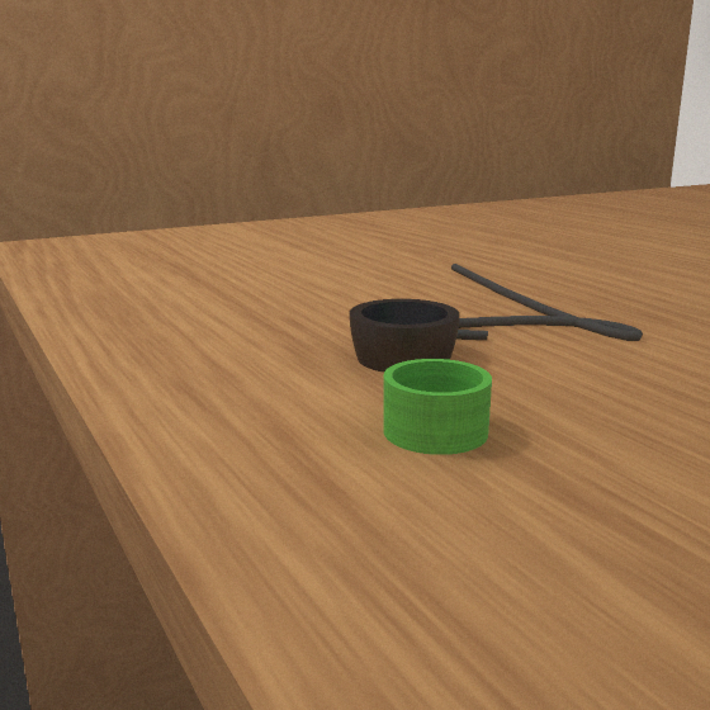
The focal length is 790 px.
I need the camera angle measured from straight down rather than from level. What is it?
approx. 71 degrees

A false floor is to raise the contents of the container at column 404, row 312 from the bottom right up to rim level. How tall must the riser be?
approx. 15 mm

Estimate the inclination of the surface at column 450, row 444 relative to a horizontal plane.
approx. 89 degrees

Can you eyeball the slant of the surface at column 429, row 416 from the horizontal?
approx. 90 degrees

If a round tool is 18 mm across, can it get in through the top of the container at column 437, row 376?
yep

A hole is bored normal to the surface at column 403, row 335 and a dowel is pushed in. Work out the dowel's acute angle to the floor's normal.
approx. 87 degrees

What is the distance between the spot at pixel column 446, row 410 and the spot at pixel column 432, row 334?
approx. 72 mm

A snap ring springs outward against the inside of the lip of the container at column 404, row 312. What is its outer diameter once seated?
approx. 35 mm

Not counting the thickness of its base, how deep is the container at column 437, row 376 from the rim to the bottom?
approx. 16 mm

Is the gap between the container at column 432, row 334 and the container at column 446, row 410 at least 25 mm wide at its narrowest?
yep

